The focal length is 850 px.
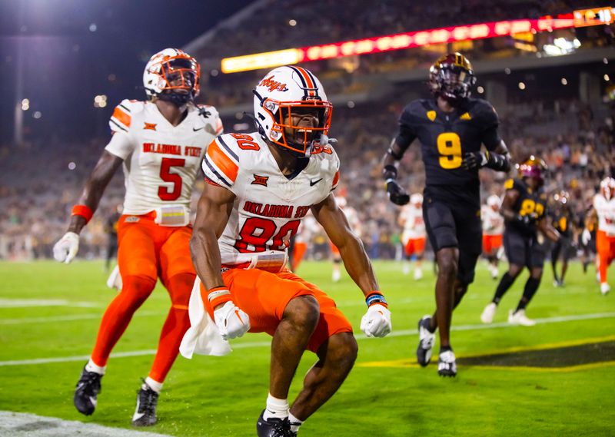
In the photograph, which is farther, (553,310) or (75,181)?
(75,181)

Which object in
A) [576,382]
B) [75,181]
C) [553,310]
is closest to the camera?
[576,382]

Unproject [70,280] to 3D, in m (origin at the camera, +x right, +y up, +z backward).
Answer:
(-5.06, -1.33, -18.16)

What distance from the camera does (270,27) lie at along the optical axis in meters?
40.7

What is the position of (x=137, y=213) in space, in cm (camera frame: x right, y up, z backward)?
(-106, 3, -528)

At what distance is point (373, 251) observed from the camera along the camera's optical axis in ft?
94.5

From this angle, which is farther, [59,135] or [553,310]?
[59,135]

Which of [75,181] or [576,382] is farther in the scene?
[75,181]

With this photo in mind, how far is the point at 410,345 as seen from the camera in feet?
25.1

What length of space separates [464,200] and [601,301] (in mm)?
5868

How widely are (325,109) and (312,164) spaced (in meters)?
0.29

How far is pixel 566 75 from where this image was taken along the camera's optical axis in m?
25.6

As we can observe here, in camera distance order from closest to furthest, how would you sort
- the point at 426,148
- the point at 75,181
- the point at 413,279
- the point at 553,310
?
1. the point at 426,148
2. the point at 553,310
3. the point at 413,279
4. the point at 75,181

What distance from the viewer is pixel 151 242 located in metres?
5.13

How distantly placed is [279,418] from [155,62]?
2.69 meters

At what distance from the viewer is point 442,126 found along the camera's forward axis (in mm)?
6582

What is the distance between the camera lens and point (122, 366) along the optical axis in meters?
6.65

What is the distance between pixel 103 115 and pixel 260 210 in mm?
44442

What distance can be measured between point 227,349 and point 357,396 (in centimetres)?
173

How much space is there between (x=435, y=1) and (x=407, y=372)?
29579 mm

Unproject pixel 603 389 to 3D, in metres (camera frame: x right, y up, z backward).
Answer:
(1.87, -1.08, -5.38)

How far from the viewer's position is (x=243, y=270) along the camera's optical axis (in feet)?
12.9

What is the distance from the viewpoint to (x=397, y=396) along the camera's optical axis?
17.5ft
